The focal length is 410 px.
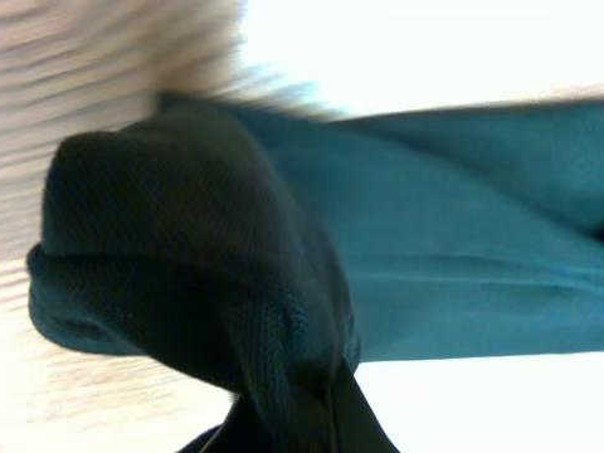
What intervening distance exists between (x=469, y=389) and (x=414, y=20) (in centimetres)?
24.7

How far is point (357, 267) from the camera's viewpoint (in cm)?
20.9

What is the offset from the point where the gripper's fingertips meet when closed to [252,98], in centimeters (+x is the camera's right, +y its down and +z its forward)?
(-2.2, -8.8, 7.7)

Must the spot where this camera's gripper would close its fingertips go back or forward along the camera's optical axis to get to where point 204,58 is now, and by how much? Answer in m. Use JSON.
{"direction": "forward", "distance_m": 0.068}

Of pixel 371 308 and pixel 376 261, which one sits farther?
pixel 371 308

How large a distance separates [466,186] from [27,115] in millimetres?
196

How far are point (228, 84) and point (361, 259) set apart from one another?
0.340ft

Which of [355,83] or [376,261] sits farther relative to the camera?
[376,261]

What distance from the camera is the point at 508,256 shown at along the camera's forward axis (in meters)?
0.215

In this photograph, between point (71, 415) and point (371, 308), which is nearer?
point (371, 308)

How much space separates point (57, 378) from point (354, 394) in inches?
9.39

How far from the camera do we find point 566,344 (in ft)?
0.880

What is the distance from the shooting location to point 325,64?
0.169 metres

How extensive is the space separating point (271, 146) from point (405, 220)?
0.076m

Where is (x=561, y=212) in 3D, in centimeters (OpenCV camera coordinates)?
(13.5, -0.8, 20.8)

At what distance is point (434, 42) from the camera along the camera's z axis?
0.552ft

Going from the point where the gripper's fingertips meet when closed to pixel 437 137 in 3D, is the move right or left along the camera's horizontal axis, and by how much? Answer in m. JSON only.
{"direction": "right", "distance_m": 0.061}

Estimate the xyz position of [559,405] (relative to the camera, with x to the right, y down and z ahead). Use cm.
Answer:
(20.0, 13.9, 31.0)

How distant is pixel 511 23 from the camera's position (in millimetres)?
167

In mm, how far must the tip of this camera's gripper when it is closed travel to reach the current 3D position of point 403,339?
171

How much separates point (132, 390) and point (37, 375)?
0.054m

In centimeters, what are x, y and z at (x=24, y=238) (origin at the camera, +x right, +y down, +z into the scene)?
(-13.1, 0.6, 19.5)

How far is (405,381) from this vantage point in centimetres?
27.7

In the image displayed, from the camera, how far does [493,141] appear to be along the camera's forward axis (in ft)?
0.615

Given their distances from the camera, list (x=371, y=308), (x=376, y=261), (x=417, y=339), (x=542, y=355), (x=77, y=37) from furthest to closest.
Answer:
(x=542, y=355)
(x=417, y=339)
(x=371, y=308)
(x=376, y=261)
(x=77, y=37)

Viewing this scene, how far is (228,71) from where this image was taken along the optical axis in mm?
166

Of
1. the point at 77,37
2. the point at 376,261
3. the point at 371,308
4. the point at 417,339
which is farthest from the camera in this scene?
the point at 417,339
